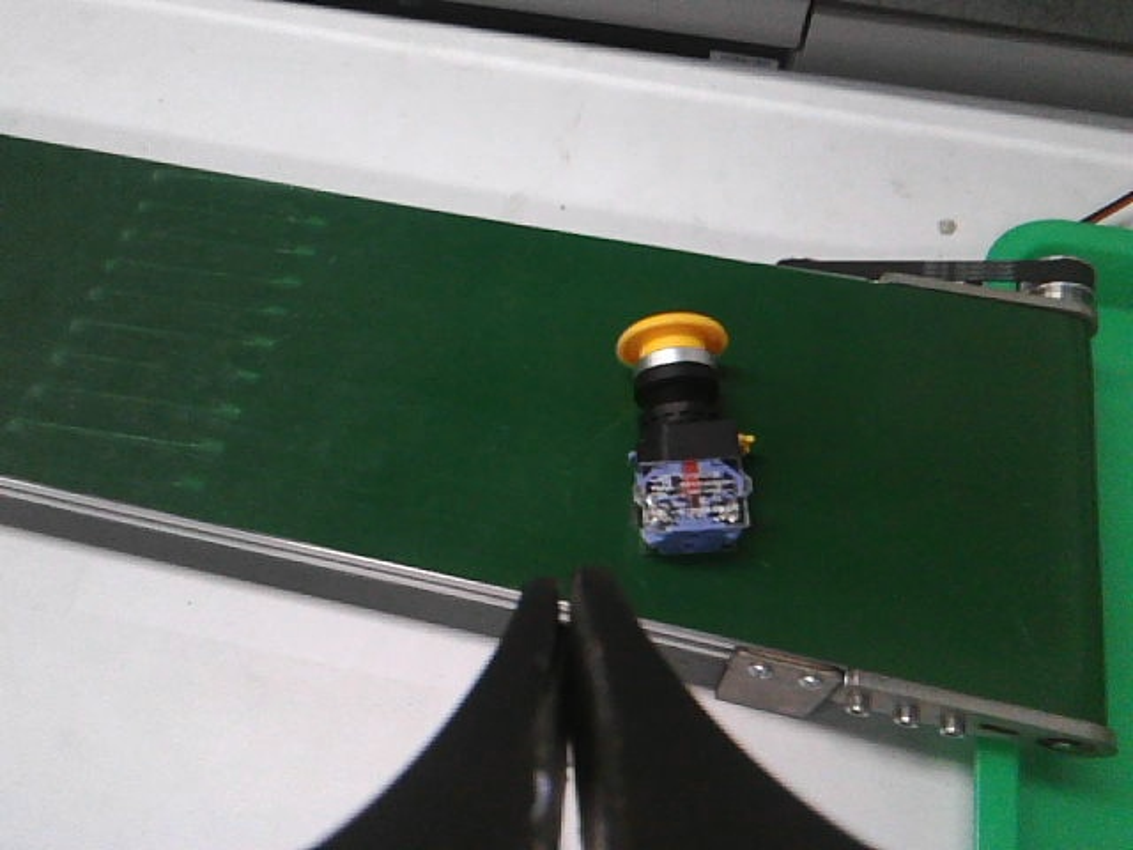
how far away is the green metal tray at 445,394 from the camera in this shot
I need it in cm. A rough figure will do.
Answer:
32
